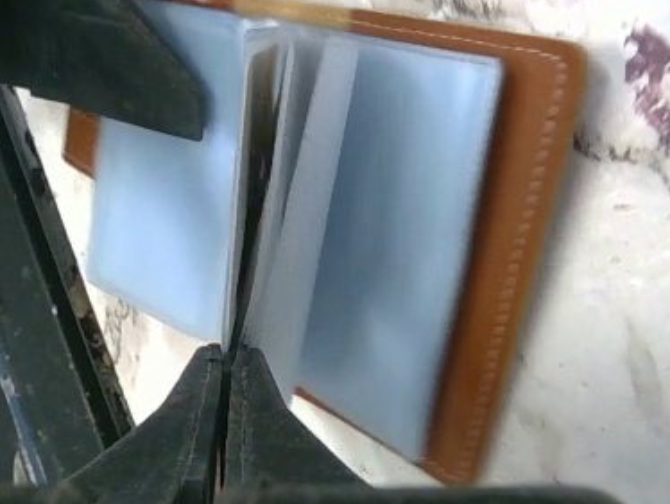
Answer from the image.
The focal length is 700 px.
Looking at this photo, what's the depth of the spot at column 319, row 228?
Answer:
About 16.9cm.
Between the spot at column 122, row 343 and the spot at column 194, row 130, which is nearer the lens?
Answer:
I'd say the spot at column 194, row 130.
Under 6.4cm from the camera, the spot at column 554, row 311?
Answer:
Nope.
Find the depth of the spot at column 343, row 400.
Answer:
18.2cm from the camera.
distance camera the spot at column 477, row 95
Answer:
Roughly 14.7cm from the viewpoint.
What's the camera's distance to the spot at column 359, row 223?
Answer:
It's 17.0cm away.
